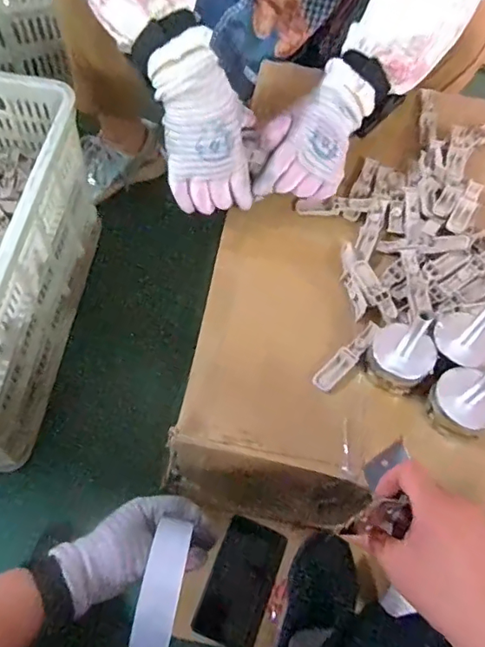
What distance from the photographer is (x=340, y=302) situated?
58.2 cm

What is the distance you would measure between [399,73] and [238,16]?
1.048ft

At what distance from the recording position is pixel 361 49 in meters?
0.61

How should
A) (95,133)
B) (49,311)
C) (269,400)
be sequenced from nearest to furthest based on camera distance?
(269,400), (49,311), (95,133)

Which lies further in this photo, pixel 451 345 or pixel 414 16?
pixel 414 16

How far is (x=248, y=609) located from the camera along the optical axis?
2.409ft

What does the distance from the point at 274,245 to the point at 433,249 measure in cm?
18.6

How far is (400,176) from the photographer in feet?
2.27

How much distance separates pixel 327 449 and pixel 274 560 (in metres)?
0.37

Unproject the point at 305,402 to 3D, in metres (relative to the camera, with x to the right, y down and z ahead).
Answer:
(0.065, 0.082, 0.524)

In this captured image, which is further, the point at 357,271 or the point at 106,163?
the point at 106,163

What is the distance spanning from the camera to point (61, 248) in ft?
2.77

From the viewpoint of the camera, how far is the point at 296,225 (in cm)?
63.5

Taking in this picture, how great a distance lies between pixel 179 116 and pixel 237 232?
0.15 meters

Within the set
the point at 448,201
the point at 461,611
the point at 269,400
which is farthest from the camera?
the point at 448,201

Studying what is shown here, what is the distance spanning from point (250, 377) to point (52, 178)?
1.509 ft

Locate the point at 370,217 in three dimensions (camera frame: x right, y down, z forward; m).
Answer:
(0.158, -0.133, 0.645)

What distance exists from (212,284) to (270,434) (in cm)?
18.1

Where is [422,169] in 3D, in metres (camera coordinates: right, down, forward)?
(0.232, -0.199, 0.670)

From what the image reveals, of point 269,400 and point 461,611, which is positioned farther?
point 269,400

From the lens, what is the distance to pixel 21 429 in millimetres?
749

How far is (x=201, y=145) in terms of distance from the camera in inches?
21.52

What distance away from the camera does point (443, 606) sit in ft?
1.09
